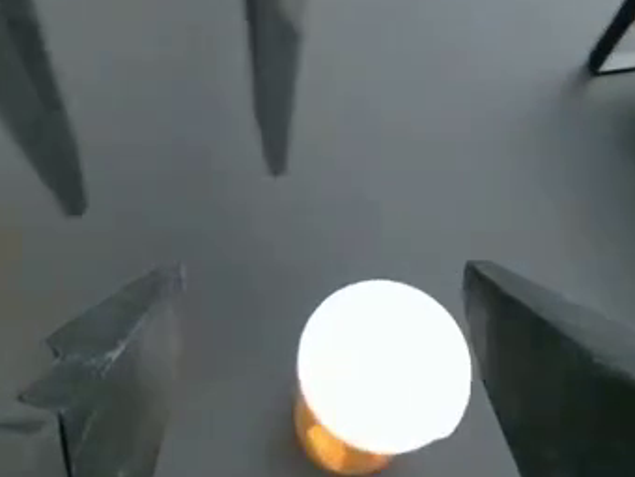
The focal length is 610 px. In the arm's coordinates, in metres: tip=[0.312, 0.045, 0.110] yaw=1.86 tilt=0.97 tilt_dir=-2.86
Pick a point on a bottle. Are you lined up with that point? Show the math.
Bottle: pixel (383, 375)
Spot straight below the gripper: (303, 383)
Offset right in the picture ≈ 0.021 m
Offset up in the picture ≈ 0.002 m
Picture right, in the arm's axes = (cos(yaw), sin(yaw)) = (cos(1.86), sin(1.86)) = (-0.285, 0.958)
Picture up, in the arm's axes = (-sin(yaw), cos(yaw)) = (-0.958, -0.285)
Move = offset right · picture right + offset up · picture up = 0.021 · (-0.285, 0.958) + 0.002 · (-0.958, -0.285) = (-0.008, 0.020) m
Goal = tip + move = (0.312, 0.045) + (-0.008, 0.020) = (0.304, 0.065) m
Distance to move = √((-0.008)² + 0.020²) = 0.022 m
Lined up (within 0.02 m)? 0.022 ≥ 0.02, so no
